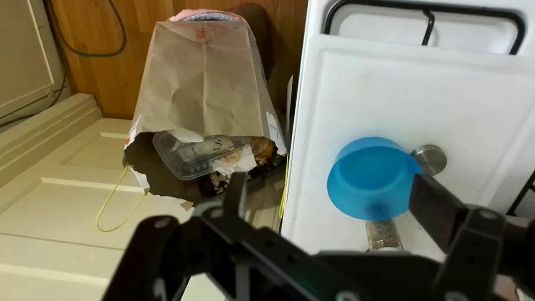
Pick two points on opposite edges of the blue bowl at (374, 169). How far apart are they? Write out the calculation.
True size ≈ 11.6 cm
Edges: (358, 218), (387, 139)
Size in pixels = √((387 - 358)² + (218 - 139)²) = 84 px
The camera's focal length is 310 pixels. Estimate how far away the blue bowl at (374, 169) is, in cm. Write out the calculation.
Depth = focal length × true size / size in pixels = 310 × 11.6 / 84 = 42.8 cm
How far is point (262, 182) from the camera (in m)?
0.78
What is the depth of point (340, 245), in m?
0.52
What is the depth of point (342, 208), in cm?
41.9
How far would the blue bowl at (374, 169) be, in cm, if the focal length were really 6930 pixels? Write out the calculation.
Depth = focal length × true size / size in pixels = 6930 × 11.6 / 84 = 957.0 cm
